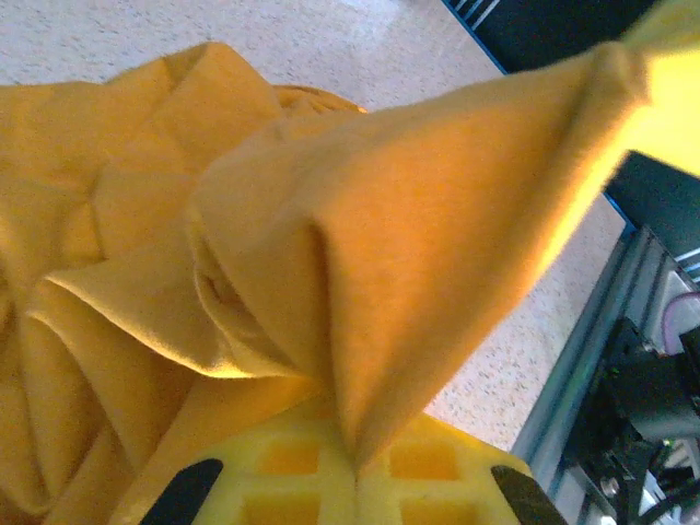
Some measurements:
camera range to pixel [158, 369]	15.7 cm.
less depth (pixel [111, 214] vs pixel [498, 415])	Pixel [111, 214].
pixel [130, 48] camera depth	28.2 cm.
